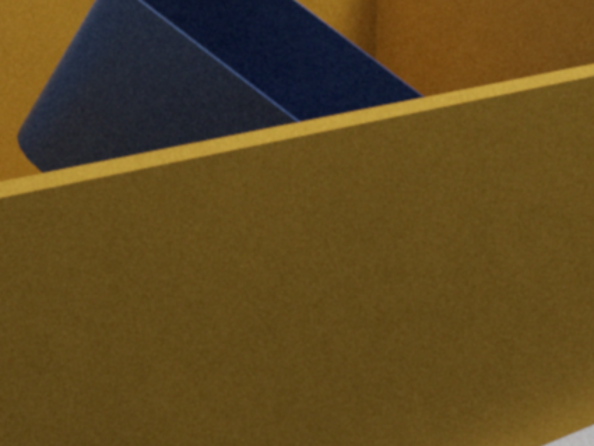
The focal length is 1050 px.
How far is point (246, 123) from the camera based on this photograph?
41.0 centimetres

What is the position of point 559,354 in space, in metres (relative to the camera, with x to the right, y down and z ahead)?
(0.113, 0.056, 0.458)

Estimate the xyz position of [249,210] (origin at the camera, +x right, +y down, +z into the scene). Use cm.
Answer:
(-1.6, -0.4, 34.7)

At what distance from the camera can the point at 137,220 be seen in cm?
32.6

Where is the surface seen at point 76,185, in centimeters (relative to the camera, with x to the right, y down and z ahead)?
(-6.6, -1.1, 31.1)

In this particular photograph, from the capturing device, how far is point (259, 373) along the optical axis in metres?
0.375

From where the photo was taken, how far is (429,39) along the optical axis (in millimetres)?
769

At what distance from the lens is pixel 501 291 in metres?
0.425

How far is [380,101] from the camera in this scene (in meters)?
0.544

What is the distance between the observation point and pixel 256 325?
1.201 ft

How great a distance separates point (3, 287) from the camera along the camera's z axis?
31.1 centimetres

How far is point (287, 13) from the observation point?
0.544 meters
